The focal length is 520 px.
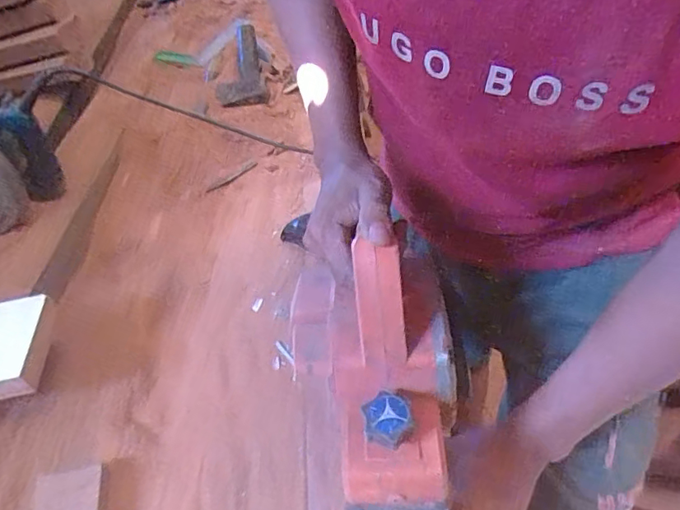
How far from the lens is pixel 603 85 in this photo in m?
0.240

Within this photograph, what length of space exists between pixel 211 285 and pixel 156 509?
34.1 centimetres

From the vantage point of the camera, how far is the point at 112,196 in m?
0.948

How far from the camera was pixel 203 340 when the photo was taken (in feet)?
2.397

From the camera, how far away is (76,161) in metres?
0.952

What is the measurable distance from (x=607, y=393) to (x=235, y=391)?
1.412 ft

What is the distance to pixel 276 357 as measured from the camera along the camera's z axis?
0.678 meters

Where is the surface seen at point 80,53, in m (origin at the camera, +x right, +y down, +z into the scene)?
(-0.603, -0.467, 1.188)

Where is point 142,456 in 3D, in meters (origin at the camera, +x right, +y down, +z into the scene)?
(-0.234, 0.239, 0.606)

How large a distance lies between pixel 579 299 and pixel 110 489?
0.544 meters

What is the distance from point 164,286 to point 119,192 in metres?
0.260

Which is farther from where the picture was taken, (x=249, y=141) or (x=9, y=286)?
(x=249, y=141)

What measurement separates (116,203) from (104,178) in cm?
6.8

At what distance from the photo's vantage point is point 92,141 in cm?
100.7

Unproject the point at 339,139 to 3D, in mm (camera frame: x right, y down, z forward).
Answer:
(-1, -98, 437)

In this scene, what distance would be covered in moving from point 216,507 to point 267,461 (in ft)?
0.229

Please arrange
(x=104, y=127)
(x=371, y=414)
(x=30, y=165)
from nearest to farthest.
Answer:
(x=371, y=414) → (x=30, y=165) → (x=104, y=127)

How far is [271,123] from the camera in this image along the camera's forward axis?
1.094m

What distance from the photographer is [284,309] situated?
2.425ft

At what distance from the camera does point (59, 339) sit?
27.73 inches

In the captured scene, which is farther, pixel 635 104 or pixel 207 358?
pixel 207 358

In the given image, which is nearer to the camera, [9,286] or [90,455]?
[90,455]

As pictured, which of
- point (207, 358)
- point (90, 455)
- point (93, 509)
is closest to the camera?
point (93, 509)
